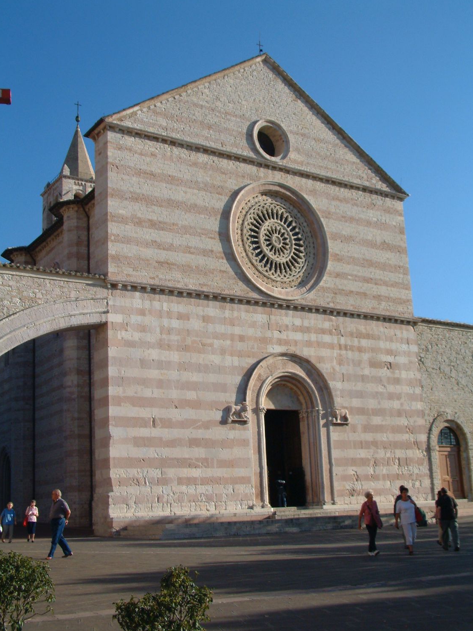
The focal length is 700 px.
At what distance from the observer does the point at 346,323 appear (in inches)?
948

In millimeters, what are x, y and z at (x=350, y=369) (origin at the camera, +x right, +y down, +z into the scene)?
(3855, 1828, 23682)

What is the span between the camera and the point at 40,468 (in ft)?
77.5

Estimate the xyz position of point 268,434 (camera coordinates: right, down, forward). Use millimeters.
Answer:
(1153, 4229, 24794)

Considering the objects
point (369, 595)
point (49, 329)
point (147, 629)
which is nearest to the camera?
point (147, 629)

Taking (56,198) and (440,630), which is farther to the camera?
(56,198)

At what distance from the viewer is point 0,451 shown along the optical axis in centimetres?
2576

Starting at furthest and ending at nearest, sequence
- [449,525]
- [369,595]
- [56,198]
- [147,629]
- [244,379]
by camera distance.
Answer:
[56,198], [244,379], [449,525], [369,595], [147,629]

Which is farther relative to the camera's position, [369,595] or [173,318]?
[173,318]

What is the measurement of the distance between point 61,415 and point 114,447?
15.5 ft

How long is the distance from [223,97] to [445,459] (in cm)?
1568

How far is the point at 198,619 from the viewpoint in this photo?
16.5 feet

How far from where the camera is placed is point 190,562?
12.6 metres

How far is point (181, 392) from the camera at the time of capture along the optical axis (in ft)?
65.1

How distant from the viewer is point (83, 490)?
68.6 feet

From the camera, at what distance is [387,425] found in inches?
950

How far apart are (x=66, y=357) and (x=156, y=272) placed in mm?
4288

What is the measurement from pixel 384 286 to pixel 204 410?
9198 mm

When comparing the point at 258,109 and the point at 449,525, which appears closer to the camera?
the point at 449,525

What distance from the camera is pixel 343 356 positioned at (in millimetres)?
23680

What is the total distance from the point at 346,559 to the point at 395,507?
178 cm

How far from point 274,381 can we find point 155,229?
6026 millimetres

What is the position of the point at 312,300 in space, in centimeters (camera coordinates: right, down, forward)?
(255, -52, 2350)
